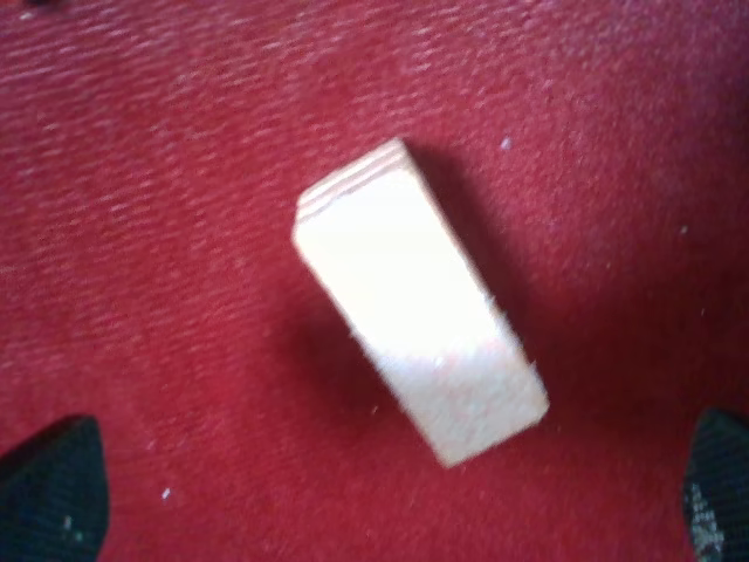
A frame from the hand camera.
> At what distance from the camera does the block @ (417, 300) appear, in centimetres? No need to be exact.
14 centimetres.
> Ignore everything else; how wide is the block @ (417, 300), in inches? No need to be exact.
1 inch.
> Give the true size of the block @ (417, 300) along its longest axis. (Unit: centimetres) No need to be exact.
7 centimetres.
